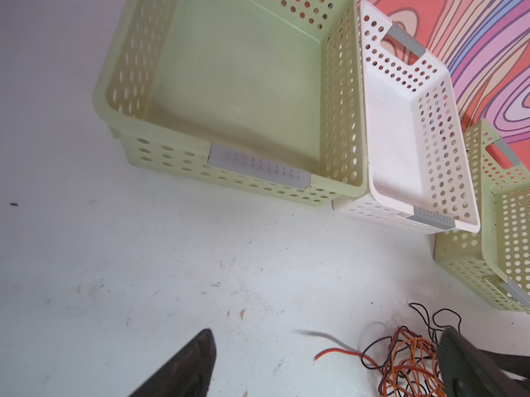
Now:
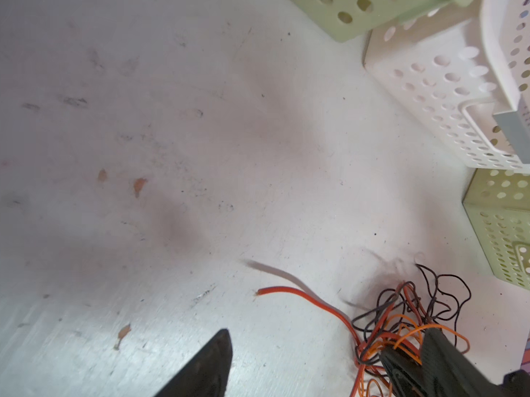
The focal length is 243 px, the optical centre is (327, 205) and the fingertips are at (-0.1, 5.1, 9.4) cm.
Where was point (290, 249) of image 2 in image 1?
[318, 327]
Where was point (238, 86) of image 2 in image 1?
[275, 249]
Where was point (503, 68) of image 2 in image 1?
[392, 203]
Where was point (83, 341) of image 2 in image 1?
out of view
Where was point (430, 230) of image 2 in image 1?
[414, 288]
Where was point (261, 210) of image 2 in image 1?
[298, 309]
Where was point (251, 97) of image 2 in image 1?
[282, 251]
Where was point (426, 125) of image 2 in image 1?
[382, 223]
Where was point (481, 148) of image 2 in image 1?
[422, 225]
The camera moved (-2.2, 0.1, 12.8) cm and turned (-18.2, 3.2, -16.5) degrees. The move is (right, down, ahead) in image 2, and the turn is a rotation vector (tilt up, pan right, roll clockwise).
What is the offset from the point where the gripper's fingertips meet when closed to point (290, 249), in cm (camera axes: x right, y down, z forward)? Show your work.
Match in image 1: (318, 327)
Lens distortion: small, but non-square pixels can throw off triangulation
Depth by eye ≈ 15.7 cm
Right of the camera ≈ -2.4 cm
Down from the camera ≈ 2.6 cm
Offset = (right, down, depth) − fingertips = (-2.4, 2.6, 15.7) − (-0.1, 5.1, 9.4) = (-2.3, -2.5, 6.3) cm
Between the fingers? no
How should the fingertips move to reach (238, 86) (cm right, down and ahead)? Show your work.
Match in image 1: (275, 249)
Lens distortion: small, but non-square pixels can throw off triangulation
Depth by eye ≈ 12.6 cm
Right of the camera ≈ -4.6 cm
Down from the camera ≈ -5.8 cm
Offset = (right, down, depth) − fingertips = (-4.6, -5.8, 12.6) − (-0.1, 5.1, 9.4) = (-4.5, -10.9, 3.2) cm
Between the fingers? no
